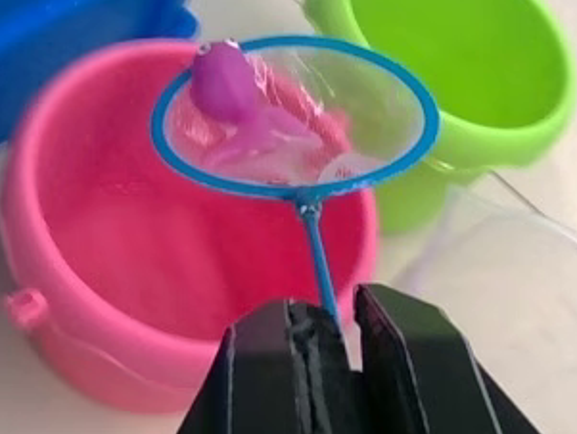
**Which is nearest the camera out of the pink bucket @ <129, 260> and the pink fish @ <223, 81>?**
The pink fish is the nearer one.

